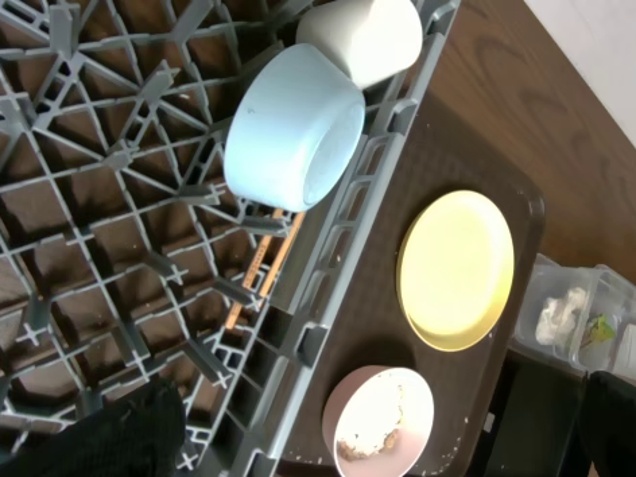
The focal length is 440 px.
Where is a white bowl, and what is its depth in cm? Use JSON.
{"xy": [294, 135], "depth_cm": 26.7}
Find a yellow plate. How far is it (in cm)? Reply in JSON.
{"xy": [456, 262], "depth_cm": 51.9}
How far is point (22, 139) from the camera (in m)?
0.277
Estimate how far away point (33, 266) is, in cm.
28.9
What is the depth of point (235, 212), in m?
0.358
